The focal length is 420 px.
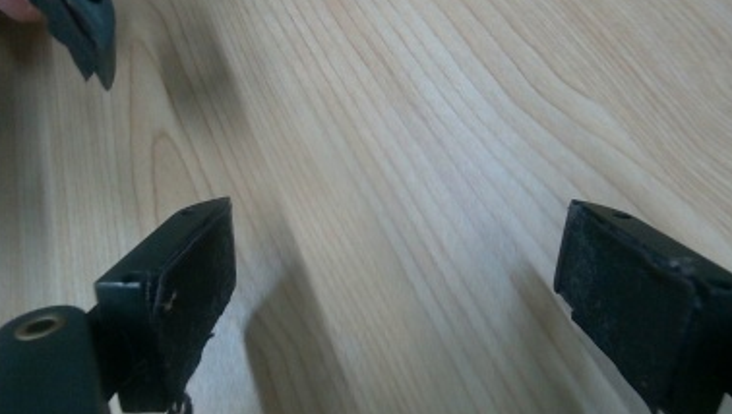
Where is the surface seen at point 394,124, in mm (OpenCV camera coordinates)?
(9, -26, 135)

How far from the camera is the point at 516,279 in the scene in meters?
0.111

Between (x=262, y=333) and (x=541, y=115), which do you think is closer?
(x=262, y=333)

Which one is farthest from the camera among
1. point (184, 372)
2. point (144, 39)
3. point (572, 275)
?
point (144, 39)

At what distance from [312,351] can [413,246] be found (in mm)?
38

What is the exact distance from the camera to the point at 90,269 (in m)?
0.116

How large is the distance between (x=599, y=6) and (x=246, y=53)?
0.131 metres

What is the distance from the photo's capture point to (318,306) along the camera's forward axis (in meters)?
0.109

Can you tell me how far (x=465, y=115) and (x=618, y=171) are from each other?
0.156ft

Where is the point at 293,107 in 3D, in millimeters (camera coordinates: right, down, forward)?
(-24, -33, 140)

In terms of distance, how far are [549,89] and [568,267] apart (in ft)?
0.243

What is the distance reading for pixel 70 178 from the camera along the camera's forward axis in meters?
0.129

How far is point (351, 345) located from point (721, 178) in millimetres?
115

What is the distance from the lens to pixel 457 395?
0.099m

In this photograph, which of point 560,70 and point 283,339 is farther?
point 560,70

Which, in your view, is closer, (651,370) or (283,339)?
(651,370)

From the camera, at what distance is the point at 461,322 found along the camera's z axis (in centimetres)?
10.7

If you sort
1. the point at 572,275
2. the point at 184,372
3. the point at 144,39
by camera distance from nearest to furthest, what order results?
the point at 184,372
the point at 572,275
the point at 144,39

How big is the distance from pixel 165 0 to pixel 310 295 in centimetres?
13.8

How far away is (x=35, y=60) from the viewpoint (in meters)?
0.153

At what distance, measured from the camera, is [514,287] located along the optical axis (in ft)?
0.362

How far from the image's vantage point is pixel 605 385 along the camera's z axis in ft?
0.324

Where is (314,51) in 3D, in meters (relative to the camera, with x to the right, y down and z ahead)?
(-0.019, -0.056, 0.151)
